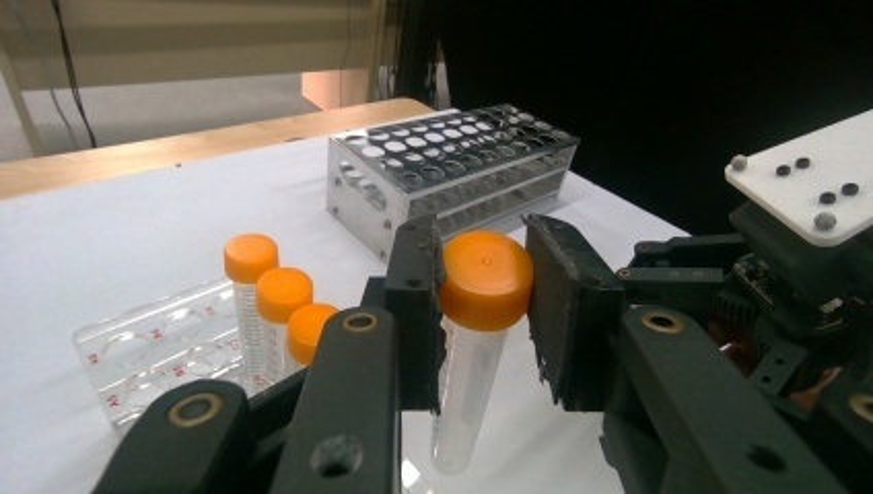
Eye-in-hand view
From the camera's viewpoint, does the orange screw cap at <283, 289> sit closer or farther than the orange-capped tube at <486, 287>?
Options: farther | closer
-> farther
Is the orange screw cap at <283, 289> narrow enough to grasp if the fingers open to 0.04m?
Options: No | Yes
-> Yes
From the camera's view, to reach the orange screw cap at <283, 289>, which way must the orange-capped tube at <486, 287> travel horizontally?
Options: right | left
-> left
